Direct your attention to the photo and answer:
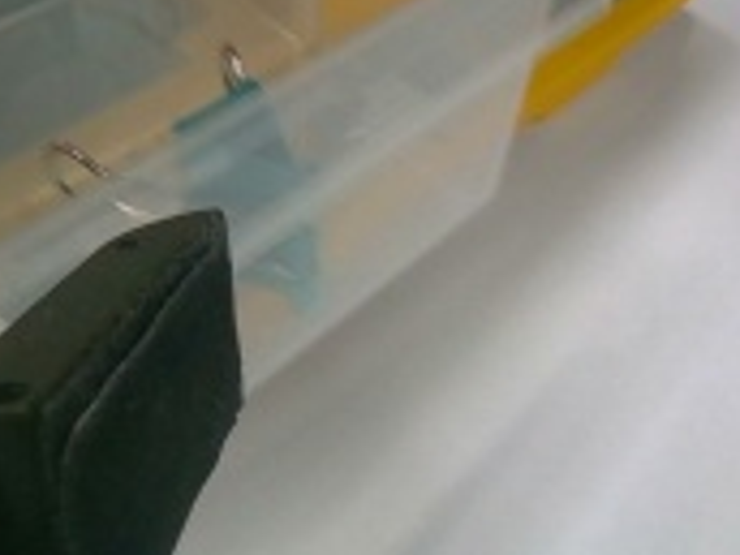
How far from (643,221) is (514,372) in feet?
0.30

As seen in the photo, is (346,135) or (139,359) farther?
(346,135)

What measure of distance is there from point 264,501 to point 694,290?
7.03 inches

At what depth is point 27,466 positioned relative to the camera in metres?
0.07

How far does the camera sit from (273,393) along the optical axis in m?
0.32

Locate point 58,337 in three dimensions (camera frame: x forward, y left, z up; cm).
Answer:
(7.6, 2.3, -0.4)

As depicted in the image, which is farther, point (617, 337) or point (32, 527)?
point (617, 337)

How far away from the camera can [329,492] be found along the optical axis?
0.996 ft

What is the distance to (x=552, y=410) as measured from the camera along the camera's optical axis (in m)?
0.32

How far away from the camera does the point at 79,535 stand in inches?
2.78

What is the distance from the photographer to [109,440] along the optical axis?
7.4 cm

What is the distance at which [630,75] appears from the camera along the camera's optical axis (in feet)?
1.39

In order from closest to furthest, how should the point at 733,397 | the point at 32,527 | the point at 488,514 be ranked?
the point at 32,527 < the point at 488,514 < the point at 733,397

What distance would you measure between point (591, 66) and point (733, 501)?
0.638ft

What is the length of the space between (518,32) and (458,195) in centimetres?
5.9

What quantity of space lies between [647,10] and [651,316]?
0.516ft

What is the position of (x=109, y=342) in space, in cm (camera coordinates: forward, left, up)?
(7.5, 1.9, -0.5)

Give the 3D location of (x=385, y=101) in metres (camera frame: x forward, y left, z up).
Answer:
(0.139, -0.002, 0.026)

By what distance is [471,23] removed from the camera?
0.474 feet

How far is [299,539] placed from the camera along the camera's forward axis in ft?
0.97

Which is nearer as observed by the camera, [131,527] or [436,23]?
[131,527]

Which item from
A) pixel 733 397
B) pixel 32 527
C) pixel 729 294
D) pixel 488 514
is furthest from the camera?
pixel 729 294

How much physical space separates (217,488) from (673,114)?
254 mm
